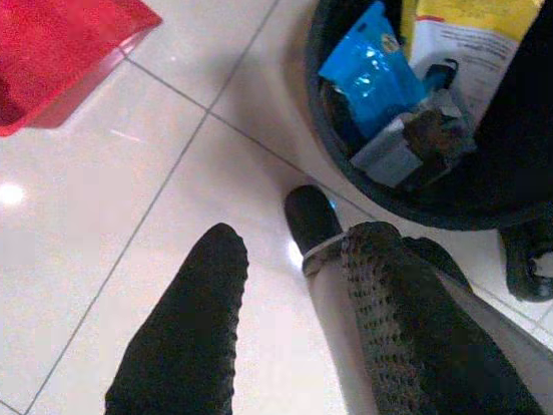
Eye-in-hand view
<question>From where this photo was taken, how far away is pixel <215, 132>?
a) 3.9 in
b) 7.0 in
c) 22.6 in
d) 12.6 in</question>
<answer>c) 22.6 in</answer>
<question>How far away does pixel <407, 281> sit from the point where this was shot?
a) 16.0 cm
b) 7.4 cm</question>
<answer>b) 7.4 cm</answer>
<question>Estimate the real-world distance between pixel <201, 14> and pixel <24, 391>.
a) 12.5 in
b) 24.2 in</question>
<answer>b) 24.2 in</answer>
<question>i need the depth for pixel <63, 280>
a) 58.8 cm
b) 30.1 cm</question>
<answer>a) 58.8 cm</answer>
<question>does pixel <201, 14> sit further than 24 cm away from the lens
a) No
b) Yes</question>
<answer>b) Yes</answer>
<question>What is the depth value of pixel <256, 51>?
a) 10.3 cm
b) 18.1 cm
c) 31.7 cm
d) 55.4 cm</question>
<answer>d) 55.4 cm</answer>
